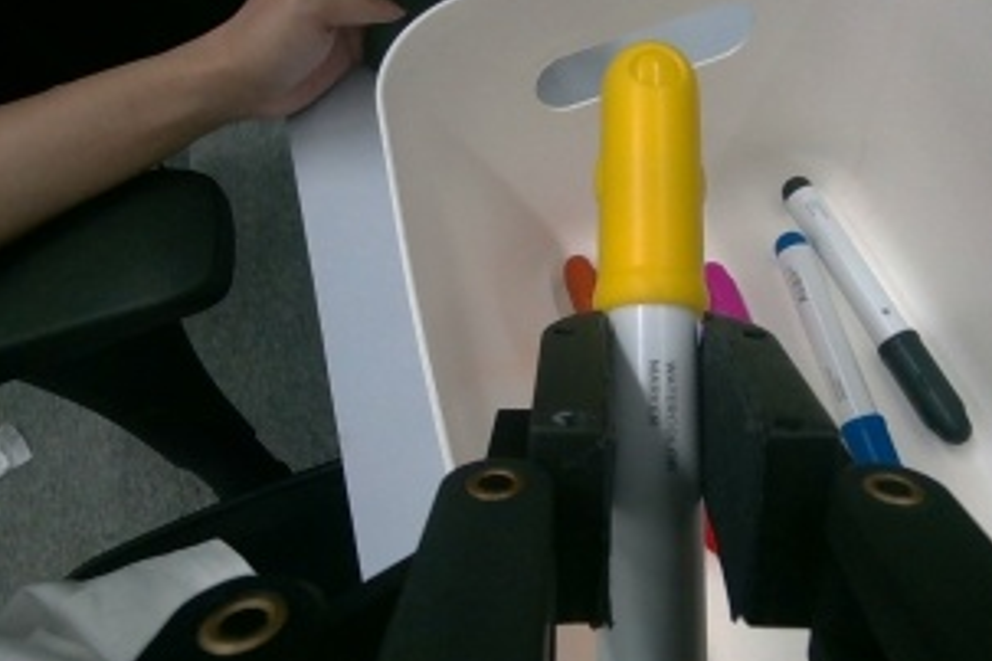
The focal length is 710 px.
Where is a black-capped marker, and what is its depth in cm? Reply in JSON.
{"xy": [937, 404], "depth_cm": 27.0}
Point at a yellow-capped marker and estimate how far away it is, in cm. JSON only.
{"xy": [646, 161], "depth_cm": 11.6}
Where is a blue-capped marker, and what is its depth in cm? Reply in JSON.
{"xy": [865, 433], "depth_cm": 26.6}
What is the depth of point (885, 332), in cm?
28.5
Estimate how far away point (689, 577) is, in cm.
9.0
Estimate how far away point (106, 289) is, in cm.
33.5
